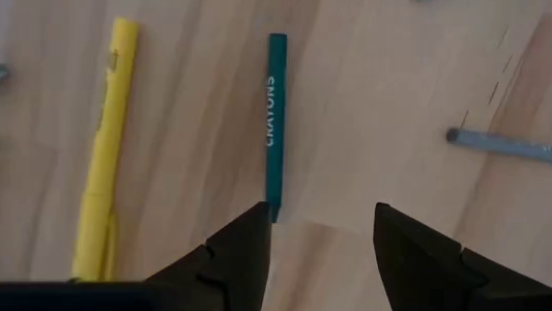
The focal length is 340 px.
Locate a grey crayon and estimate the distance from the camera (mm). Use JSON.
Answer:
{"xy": [516, 147], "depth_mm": 173}

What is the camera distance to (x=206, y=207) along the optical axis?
0.541 feet

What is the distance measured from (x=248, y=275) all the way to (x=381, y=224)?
1.66 inches

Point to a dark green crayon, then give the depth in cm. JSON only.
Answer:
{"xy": [276, 124], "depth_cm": 15.5}

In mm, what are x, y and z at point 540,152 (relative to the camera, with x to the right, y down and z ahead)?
(146, -2, 175)

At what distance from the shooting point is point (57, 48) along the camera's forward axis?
145 mm

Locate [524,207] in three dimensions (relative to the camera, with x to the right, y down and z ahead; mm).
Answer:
(145, 31, 185)

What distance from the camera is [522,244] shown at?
0.622 feet

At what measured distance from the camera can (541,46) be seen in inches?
6.57

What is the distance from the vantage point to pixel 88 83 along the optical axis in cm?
14.9

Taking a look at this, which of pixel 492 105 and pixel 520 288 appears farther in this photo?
pixel 492 105

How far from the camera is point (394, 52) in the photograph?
0.524 feet

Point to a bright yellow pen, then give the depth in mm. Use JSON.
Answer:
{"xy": [104, 171], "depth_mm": 150}

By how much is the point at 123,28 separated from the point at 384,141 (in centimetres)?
12.8

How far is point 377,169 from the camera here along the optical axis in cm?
17.0

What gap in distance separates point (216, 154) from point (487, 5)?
0.498 ft

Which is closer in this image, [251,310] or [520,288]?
[520,288]

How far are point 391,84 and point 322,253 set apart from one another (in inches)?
3.70

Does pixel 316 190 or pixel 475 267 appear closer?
pixel 475 267

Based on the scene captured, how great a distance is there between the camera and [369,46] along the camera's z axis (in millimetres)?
158
